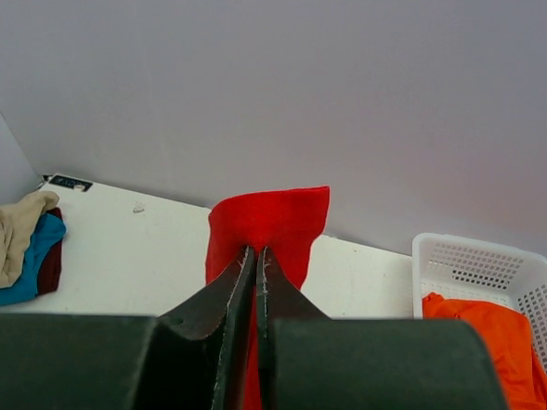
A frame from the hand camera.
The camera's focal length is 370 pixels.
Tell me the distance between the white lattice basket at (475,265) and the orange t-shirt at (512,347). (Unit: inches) They're about 6.3 in apart.
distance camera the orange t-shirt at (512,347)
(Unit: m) Depth: 0.609 m.
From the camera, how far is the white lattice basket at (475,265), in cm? The camera is 71.3 cm from the white lattice basket at (475,265).
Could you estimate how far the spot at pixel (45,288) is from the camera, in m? It's about 0.685 m away.
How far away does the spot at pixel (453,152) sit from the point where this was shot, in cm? Approximately 60.8 cm.
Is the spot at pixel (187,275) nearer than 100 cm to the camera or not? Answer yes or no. yes
